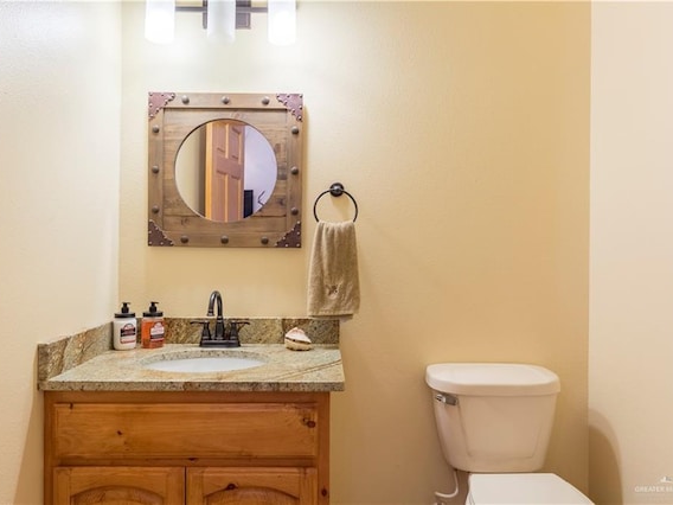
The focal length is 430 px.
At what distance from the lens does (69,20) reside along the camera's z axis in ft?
3.97

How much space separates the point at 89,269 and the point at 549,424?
161 centimetres

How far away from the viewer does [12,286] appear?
3.18 ft

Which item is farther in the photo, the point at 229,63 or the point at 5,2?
the point at 229,63

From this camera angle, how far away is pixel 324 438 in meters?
1.12

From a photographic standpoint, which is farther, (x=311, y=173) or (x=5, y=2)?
(x=311, y=173)

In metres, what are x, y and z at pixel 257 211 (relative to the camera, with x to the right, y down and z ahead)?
(-0.30, -0.15, 1.60)

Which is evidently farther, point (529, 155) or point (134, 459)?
point (529, 155)

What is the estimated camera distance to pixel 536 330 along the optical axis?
1.63m

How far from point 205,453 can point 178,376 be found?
0.21m

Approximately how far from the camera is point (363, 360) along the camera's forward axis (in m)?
1.61

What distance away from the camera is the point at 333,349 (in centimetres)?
154

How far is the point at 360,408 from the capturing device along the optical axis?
161 cm

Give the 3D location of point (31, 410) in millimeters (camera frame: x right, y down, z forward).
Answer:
(-764, 396, 1043)

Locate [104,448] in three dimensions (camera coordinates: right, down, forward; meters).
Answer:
(-0.60, 0.51, 1.09)

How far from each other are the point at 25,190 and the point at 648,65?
1.81 metres

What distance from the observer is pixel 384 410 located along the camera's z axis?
1606 mm

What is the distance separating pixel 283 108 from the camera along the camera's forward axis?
1596mm

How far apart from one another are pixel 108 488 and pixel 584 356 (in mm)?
1634

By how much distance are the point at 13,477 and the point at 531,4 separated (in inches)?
86.6

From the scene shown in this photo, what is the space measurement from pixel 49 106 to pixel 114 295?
71cm
